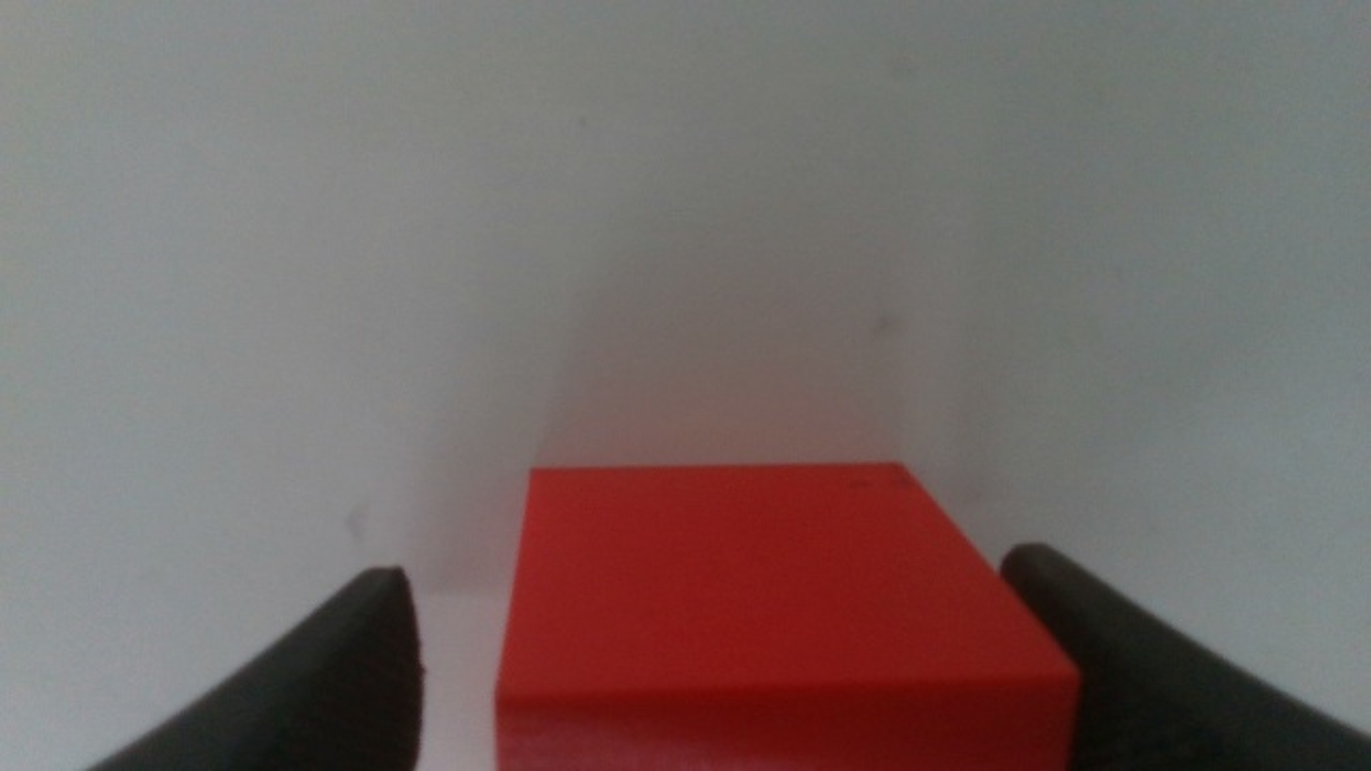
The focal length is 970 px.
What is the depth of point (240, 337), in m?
0.13
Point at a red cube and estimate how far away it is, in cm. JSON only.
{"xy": [776, 611], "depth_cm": 9.7}
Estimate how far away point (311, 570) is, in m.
0.14
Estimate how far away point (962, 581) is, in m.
0.11
